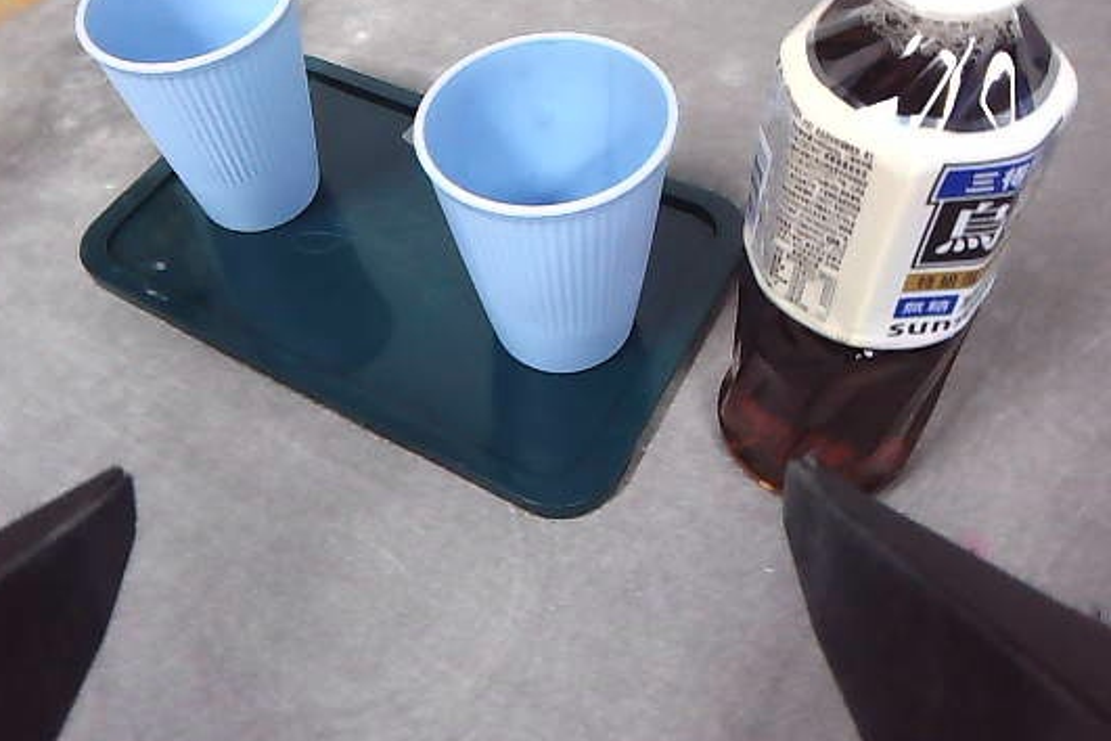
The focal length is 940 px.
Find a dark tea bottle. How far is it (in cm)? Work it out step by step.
Location: (923, 99)
Edge pixels: (769, 119), (1009, 228)
Apparent size = sqrt((1009 - 769)**2 + (228 - 119)**2) = 264 px
True size ~ 5.7 cm
Distance = focal length * true size / apparent size = 940 * 5.7 / 264 = 20.3 cm
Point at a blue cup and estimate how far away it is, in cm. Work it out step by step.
Location: (187, 21)
Edge pixels: (123, 96), (303, 71)
Apparent size = sqrt((303 - 123)**2 + (96 - 71)**2) = 182 px
True size ~ 6.9 cm
Distance = focal length * true size / apparent size = 940 * 6.9 / 182 = 35.6 cm
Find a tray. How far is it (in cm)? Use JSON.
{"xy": [350, 302], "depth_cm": 39.1}
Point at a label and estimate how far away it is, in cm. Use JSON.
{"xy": [881, 218], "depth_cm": 20.9}
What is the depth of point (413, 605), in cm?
31.6
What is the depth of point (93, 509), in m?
0.11
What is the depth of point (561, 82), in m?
0.33
